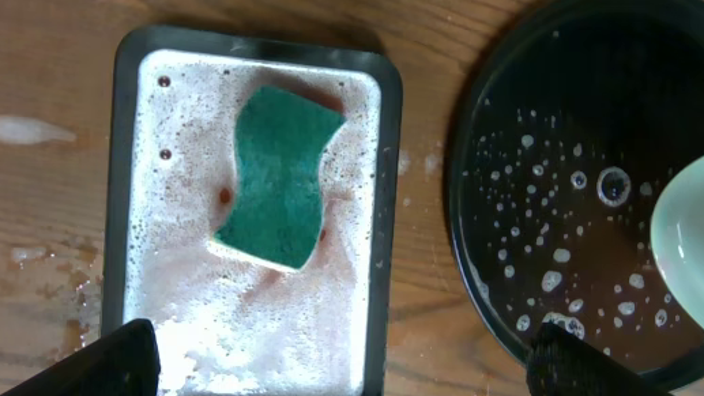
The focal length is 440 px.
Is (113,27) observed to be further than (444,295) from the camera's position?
No

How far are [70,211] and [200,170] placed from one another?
0.306 ft

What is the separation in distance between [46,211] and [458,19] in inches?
13.43

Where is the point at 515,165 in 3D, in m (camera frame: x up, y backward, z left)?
(0.027, -0.370, -0.136)

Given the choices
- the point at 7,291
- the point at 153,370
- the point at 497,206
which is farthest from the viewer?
the point at 497,206

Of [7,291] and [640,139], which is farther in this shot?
[640,139]

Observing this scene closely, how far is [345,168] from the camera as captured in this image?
1.088 feet

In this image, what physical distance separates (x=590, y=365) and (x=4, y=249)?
349mm

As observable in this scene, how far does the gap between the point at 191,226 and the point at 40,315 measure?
11.8cm

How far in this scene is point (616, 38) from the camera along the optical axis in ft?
1.271

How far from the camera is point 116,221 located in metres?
0.290

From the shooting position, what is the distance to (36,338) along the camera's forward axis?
0.976ft

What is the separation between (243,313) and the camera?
0.317 m

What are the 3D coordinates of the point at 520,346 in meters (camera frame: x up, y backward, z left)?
(-0.124, -0.375, -0.141)

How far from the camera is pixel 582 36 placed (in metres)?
0.379

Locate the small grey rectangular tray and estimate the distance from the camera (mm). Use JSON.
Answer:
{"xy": [390, 215], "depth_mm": 338}

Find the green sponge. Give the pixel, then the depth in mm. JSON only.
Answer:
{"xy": [279, 177], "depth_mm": 301}

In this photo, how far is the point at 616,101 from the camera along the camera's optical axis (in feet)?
1.281

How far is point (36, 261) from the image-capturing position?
29.6 centimetres

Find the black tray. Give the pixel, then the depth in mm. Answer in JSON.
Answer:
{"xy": [586, 105], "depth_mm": 384}
